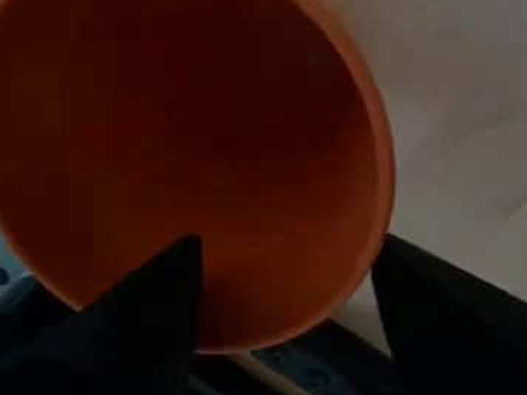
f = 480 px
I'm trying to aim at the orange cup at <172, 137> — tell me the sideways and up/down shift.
Move 0.03 m left and 0.02 m up to align with the orange cup at <172, 137>.
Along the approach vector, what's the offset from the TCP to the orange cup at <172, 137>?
About 0.04 m along the axis.
